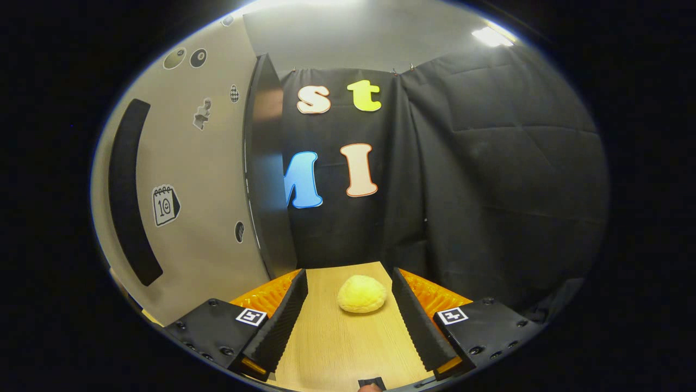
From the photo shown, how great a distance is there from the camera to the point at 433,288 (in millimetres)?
96

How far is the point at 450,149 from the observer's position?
2.093 ft

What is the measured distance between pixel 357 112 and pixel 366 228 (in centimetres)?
68.1

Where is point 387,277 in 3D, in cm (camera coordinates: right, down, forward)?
(15.9, 35.6, 63.0)

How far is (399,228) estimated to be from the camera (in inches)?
33.12

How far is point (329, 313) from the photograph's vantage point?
0.428m

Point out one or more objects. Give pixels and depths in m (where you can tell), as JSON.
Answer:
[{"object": "cabinet door", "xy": [201, 185], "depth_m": 0.163}, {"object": "wooden table", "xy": [331, 348]}]

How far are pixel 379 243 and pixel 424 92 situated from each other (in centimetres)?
93.1

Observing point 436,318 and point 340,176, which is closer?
point 436,318

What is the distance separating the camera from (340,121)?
0.789 meters

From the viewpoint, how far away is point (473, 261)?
1.920ft

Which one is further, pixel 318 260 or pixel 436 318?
pixel 318 260

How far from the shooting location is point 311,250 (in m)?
0.805

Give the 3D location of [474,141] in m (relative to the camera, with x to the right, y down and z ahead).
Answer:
(0.522, -0.277, 0.540)

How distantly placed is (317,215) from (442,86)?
0.966 meters

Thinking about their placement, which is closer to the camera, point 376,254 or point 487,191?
point 487,191

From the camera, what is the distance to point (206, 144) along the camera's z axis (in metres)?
0.169

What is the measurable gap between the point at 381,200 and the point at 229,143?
0.725 m
